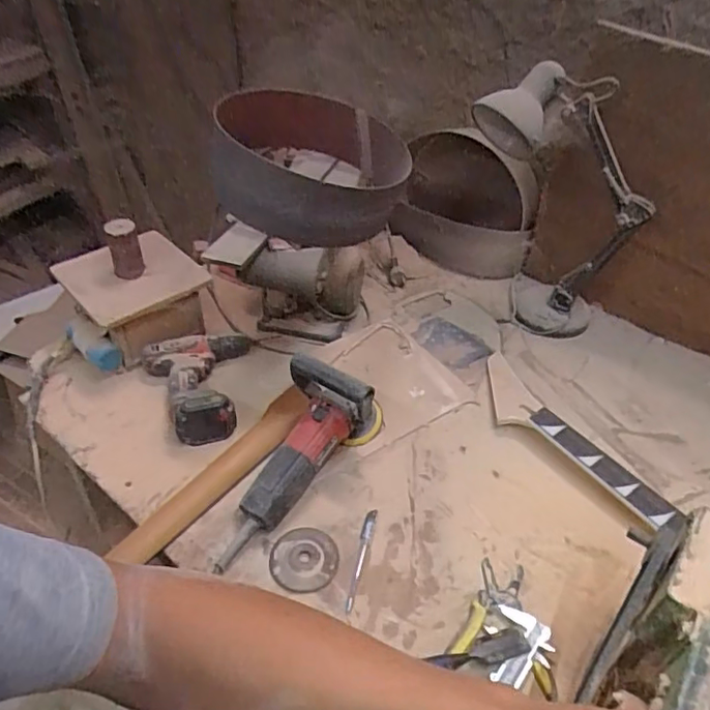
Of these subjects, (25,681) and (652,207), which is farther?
(652,207)

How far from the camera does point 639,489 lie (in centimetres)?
80.2

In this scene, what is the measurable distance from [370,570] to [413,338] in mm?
460

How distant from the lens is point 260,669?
321 mm

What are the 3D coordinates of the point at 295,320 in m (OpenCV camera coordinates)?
(-0.108, -0.063, 1.058)

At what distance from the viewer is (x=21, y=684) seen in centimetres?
28.8

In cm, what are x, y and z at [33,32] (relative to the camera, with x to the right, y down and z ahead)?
(-91.3, -91.6, 166.0)

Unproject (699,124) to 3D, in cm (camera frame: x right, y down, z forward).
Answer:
(48.9, -32.7, 83.0)

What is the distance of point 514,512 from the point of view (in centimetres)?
81.4

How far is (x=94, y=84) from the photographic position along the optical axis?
1747 mm

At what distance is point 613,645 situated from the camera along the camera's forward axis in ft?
1.739

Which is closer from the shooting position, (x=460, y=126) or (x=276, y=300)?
(x=276, y=300)

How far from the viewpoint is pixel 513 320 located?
1.116 m

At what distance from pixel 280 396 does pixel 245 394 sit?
7.8cm

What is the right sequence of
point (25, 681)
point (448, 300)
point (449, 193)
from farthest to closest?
point (449, 193) → point (448, 300) → point (25, 681)

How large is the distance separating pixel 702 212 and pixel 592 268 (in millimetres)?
193

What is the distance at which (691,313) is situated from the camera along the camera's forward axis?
1.041 meters

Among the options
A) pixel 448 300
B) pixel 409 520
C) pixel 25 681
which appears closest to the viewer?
pixel 25 681

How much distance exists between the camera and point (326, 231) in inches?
31.62

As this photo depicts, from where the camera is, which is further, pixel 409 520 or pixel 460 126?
pixel 460 126

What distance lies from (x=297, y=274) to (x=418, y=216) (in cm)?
42.7

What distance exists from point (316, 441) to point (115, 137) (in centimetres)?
142.9

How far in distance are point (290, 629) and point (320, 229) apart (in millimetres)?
575
